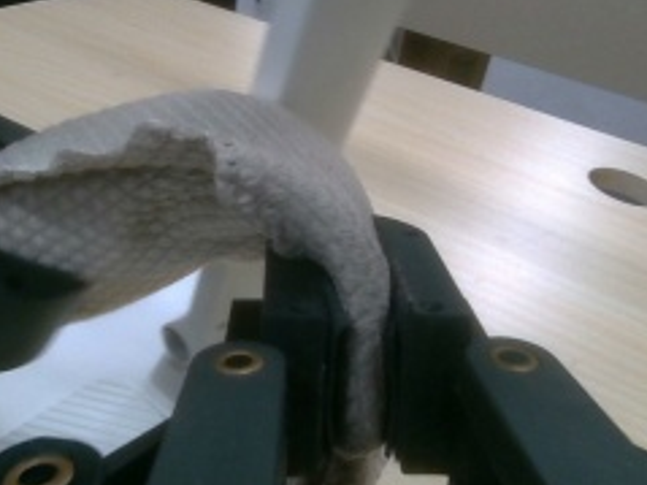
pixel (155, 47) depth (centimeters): 50.2
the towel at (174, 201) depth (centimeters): 8.8
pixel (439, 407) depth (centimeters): 7.8
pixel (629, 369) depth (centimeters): 27.6
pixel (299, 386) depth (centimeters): 7.6
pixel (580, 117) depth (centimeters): 224.0
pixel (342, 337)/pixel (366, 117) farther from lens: pixel (366, 117)
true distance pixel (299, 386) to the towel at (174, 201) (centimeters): 3.4
